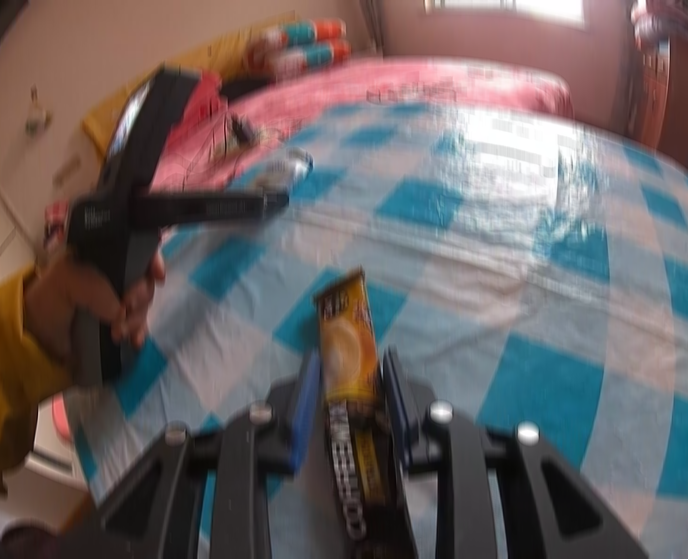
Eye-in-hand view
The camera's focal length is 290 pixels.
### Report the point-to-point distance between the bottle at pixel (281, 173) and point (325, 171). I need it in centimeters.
4.5 cm.

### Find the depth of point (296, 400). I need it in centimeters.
8.5 cm.

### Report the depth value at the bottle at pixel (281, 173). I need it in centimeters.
25.5 cm.

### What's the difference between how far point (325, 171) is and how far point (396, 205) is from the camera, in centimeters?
6.7 cm.

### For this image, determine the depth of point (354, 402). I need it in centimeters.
10.3 cm.

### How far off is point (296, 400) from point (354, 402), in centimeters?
2.8 cm.

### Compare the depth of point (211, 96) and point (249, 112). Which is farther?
Point (211, 96).

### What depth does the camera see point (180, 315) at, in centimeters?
19.1 cm.

